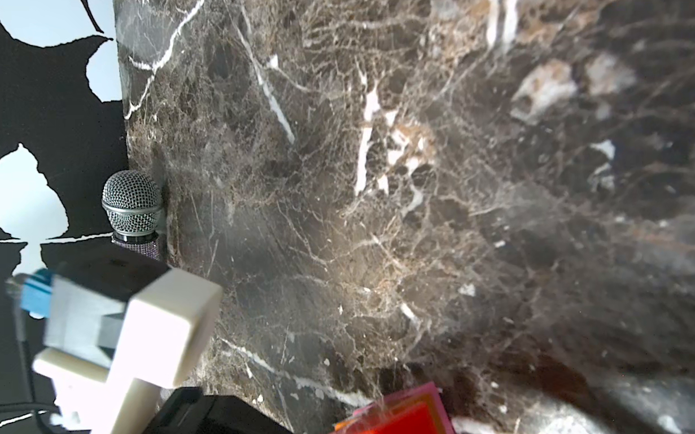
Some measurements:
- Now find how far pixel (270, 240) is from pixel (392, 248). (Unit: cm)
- About 9.8 cm
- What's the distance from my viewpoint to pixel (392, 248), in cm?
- About 15.3 cm
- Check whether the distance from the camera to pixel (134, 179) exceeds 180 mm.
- Yep
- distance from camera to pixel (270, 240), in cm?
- About 22.7 cm
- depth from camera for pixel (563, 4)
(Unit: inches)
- About 4.1 in
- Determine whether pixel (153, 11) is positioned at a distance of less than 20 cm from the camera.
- Nope
